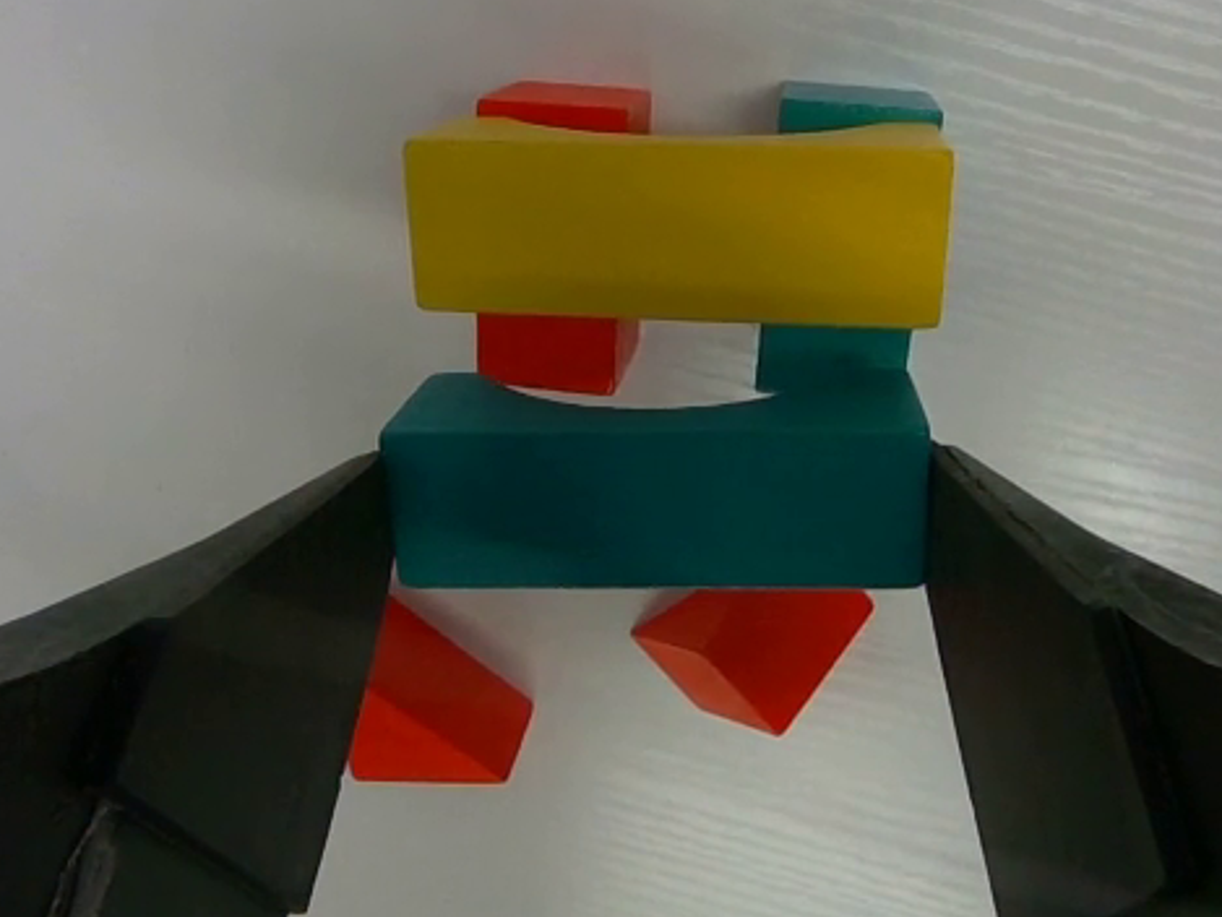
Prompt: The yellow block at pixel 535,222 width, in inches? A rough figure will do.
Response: Around 1 inch, I'd say.

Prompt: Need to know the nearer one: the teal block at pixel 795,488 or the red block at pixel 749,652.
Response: Pretty sure it's the teal block.

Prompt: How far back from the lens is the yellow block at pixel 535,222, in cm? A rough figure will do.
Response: It's roughly 14 centimeters from the lens.

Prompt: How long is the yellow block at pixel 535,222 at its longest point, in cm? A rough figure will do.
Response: Best guess, 7 centimeters.

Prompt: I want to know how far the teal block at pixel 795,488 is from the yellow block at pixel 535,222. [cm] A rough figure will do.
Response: I get 5 centimeters.

